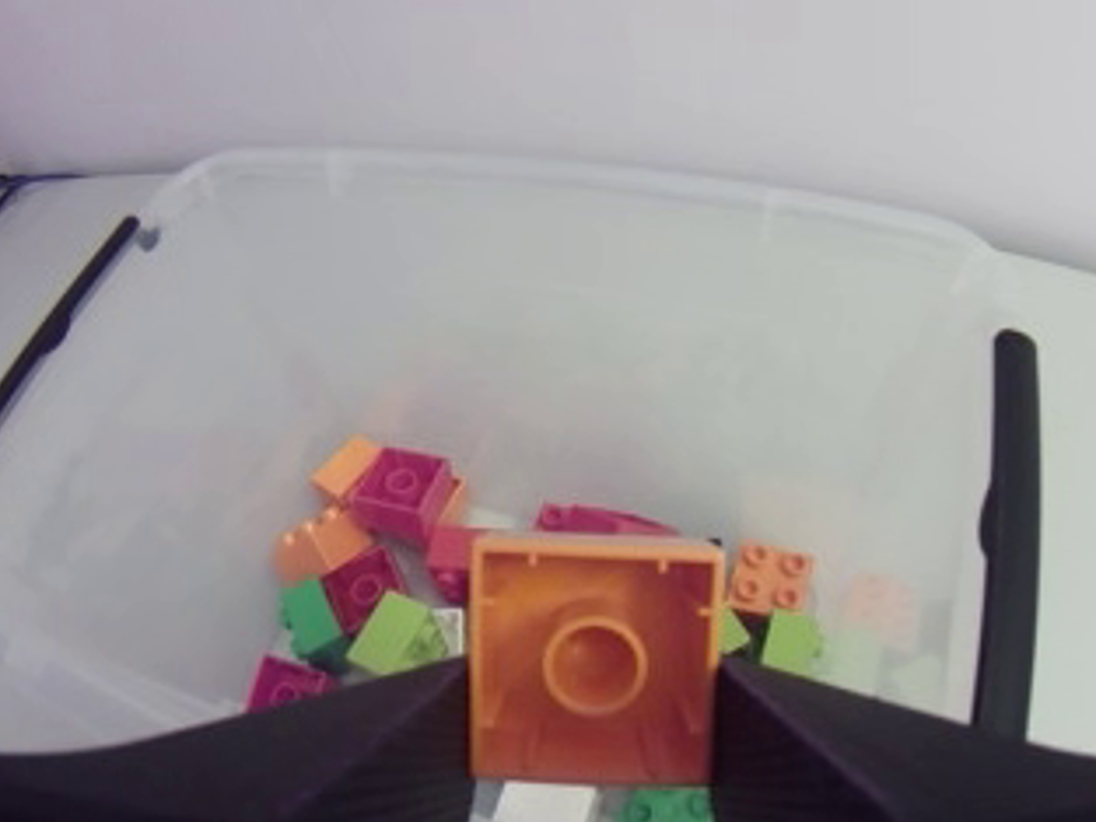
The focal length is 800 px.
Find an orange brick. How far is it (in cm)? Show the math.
Position in the image: (593, 652)
Opposite edges: (468, 652), (720, 663)
Size in pixels = sqrt((720 - 468)**2 + (663 - 652)**2) = 252 px
Physical size ~ 3.3 cm
Distance = focal length * physical size / size in pixels = 800 * 3.3 / 252 = 10.5 cm
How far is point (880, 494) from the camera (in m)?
0.26
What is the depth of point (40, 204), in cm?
60.0
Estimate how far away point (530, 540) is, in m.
0.10
